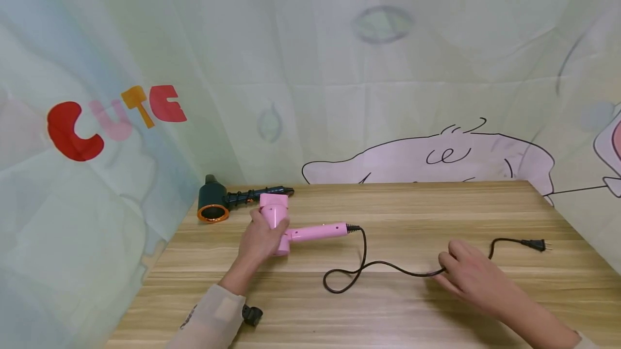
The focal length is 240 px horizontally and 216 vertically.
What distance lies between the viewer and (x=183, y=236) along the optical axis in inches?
23.91

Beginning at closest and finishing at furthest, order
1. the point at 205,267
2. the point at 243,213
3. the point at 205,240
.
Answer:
the point at 205,267, the point at 205,240, the point at 243,213

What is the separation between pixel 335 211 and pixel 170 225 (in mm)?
426

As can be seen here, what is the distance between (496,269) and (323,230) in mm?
310

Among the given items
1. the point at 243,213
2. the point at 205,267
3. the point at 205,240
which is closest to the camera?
the point at 205,267

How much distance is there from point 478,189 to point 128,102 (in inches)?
35.25

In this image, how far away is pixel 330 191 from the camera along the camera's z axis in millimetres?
712

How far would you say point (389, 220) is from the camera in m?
0.626

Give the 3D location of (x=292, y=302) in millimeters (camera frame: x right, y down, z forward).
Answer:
(-54, 280, 470)

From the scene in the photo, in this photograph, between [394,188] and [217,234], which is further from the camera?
[394,188]

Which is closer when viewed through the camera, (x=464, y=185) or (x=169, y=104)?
(x=169, y=104)

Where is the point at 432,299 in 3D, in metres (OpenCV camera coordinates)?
(0.222, 0.273, 0.469)

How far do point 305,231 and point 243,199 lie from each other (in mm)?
231

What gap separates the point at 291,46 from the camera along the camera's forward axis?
0.474 metres

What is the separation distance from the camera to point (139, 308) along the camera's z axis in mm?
475

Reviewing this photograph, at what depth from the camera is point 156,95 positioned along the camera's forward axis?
0.537m

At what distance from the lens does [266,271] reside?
524mm

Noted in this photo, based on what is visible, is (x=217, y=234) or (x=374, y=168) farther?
(x=374, y=168)

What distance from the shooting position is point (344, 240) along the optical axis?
577 millimetres

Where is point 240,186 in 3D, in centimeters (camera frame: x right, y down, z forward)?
(-24.8, 4.1, 73.7)

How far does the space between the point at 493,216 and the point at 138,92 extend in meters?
0.901

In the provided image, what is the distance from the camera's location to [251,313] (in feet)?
1.358

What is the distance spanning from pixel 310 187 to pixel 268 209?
0.207 metres
